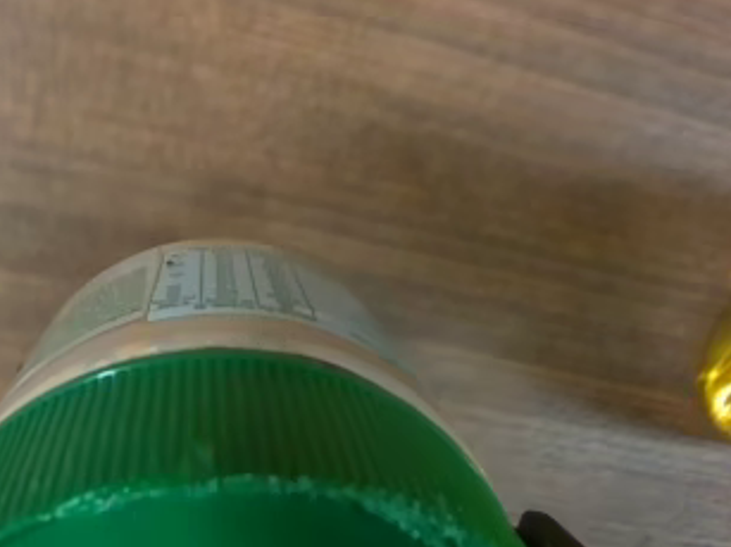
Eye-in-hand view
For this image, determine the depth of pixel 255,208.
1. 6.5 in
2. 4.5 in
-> 1
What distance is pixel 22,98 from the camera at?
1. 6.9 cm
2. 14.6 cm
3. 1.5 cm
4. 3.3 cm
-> 2
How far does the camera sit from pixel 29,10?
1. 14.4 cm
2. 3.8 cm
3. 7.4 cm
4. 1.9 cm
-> 1
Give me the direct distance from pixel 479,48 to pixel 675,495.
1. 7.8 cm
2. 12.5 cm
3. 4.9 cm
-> 2
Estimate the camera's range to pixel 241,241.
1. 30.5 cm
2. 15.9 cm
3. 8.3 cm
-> 2
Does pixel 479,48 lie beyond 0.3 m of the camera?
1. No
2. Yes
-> 1
